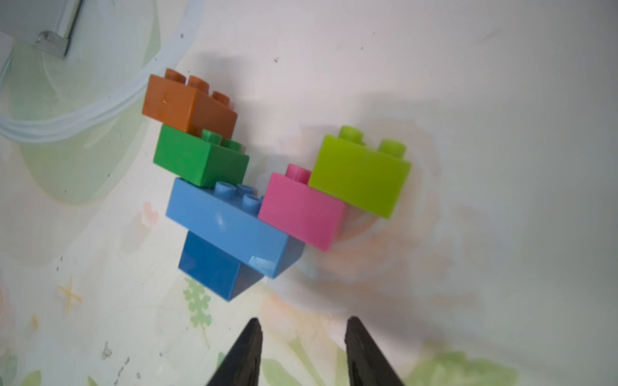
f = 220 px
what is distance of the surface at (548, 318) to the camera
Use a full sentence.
Relative to the camera, the surface at (548, 318) sits at a depth of 8.9 cm.
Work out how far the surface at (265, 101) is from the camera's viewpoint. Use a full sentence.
Measured from the camera, the surface at (265, 101) is 12.6 cm away.
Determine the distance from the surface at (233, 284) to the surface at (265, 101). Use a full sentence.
The distance separating the surface at (233, 284) and the surface at (265, 101) is roughly 9.4 cm.
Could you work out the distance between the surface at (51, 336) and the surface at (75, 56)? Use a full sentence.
The distance separating the surface at (51, 336) and the surface at (75, 56) is roughly 23.8 cm.
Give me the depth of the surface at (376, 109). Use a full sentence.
The distance between the lens and the surface at (376, 109) is 10.7 cm.
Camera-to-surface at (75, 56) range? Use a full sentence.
The surface at (75, 56) has a depth from the camera of 17.8 cm.
